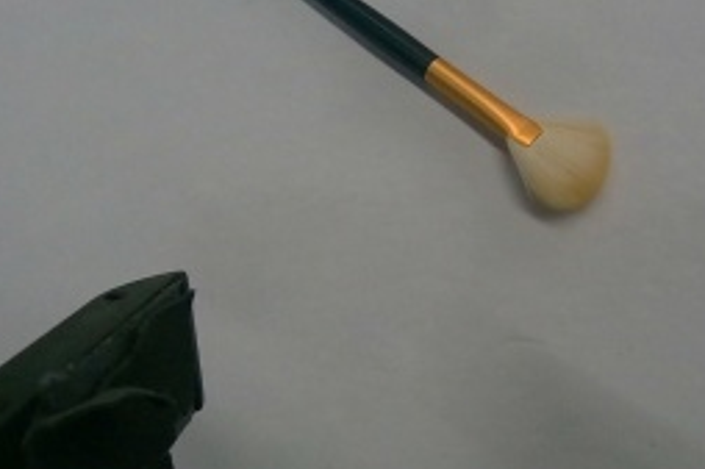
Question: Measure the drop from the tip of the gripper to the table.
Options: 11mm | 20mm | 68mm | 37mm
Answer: 37mm

